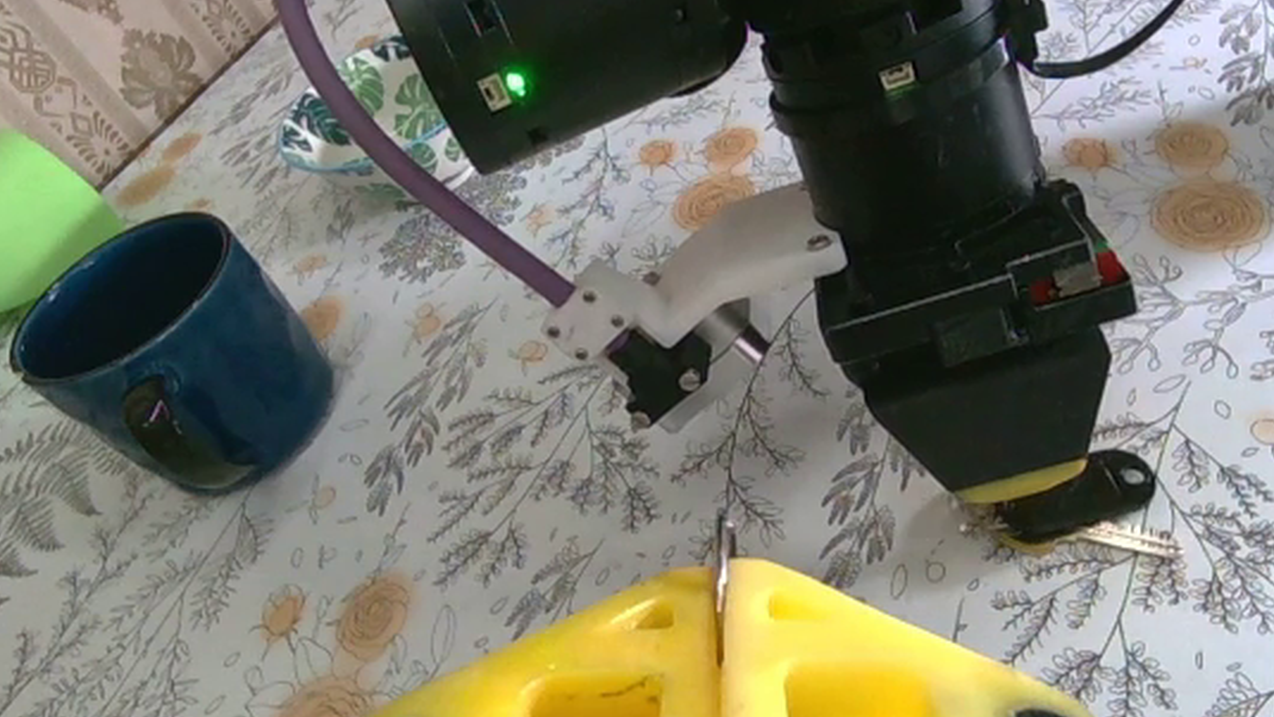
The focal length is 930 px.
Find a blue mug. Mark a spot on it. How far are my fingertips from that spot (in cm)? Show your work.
Where the fingertips would meet: pixel (723, 612), depth ≈ 9.4 cm
Blue mug: pixel (160, 341), depth ≈ 32.4 cm
Forward = object depth − fingertip depth = 32.4 − 9.4 = 23.0 cm
Right of the fingertips ≈ -19.4 cm
Down from the fingertips ≈ -1.0 cm
Total distance = √(forward² + right² + down²) = √(23.0² + (-19.4)² + (-1.0)²) = 30.1 cm
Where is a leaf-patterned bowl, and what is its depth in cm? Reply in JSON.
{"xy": [382, 75], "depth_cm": 52.2}
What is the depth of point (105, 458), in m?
0.420
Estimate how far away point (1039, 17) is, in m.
0.209
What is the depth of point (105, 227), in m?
0.532
